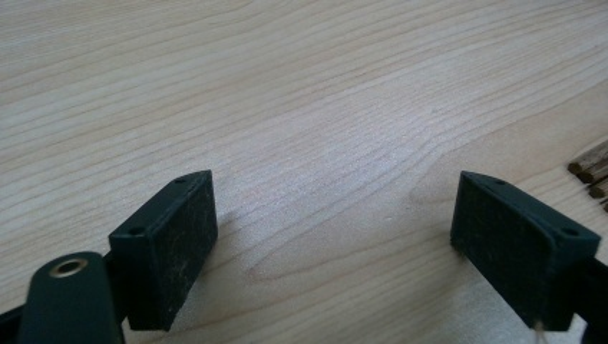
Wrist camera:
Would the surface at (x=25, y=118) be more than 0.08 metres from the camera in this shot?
Yes.

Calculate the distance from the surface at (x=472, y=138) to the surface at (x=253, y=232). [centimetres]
The distance separating the surface at (x=472, y=138) and the surface at (x=253, y=232) is roughly 9.0 centimetres.

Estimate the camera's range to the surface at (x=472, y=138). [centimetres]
The surface at (x=472, y=138) appears at a camera distance of 12.0 centimetres.

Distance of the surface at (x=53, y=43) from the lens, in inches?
Looking through the camera, the surface at (x=53, y=43) is about 5.7 inches away.

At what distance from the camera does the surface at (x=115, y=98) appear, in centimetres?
The camera is separated from the surface at (x=115, y=98) by 13.0 centimetres.

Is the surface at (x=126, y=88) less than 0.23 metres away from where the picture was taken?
Yes.

